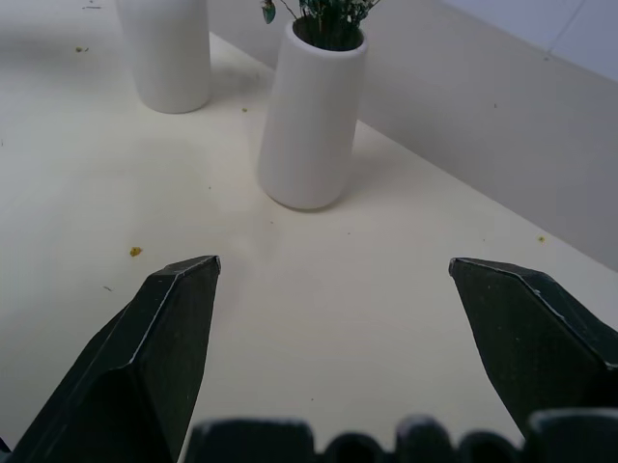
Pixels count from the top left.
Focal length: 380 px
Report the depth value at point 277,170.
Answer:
Approx. 31.7 centimeters
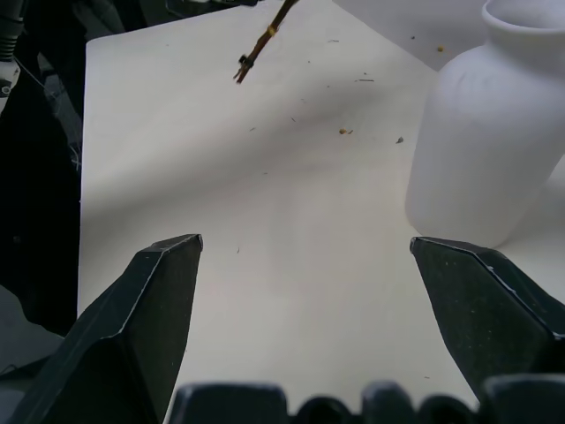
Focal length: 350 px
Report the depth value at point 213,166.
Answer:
Approx. 31.9 centimeters
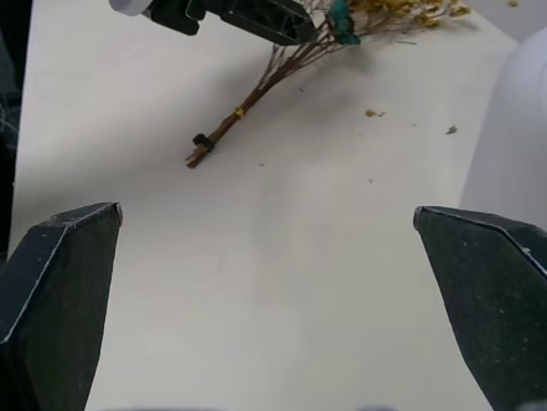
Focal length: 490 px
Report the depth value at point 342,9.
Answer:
Approx. 35.3 centimeters
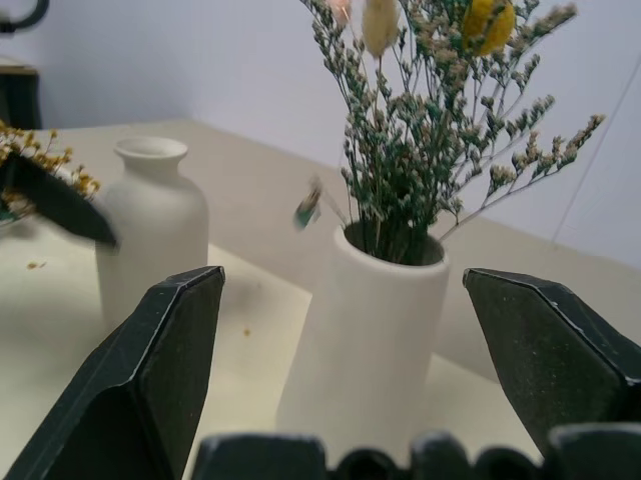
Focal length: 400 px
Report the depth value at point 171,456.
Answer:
Approx. 6.5 centimeters
